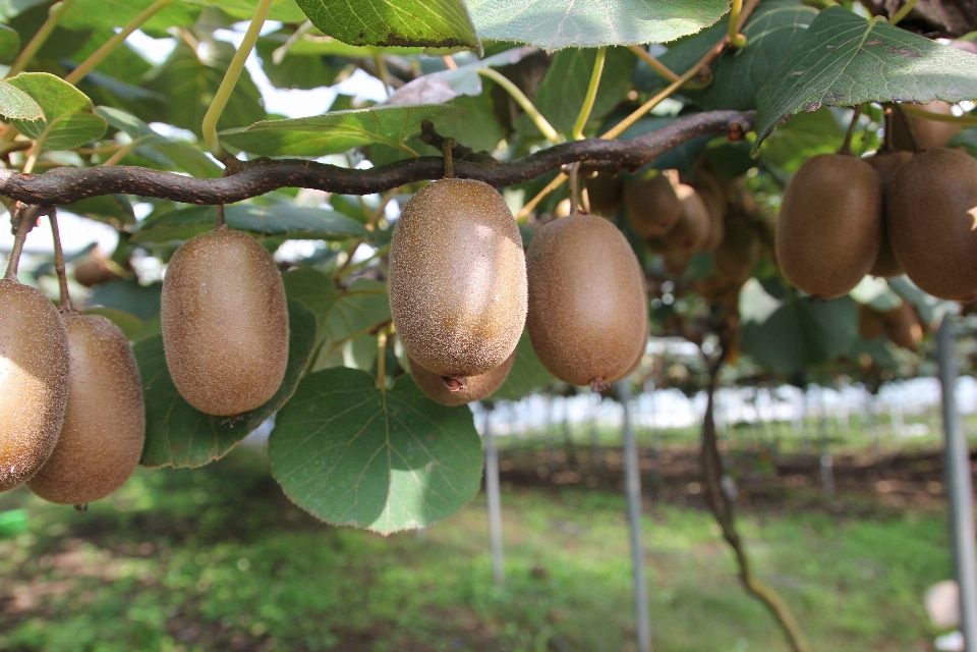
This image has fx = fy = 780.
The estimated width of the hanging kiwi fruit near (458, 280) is 0.043 metres.
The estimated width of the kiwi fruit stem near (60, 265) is 0.003 metres.
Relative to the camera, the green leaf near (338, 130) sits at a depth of 0.278 metres.
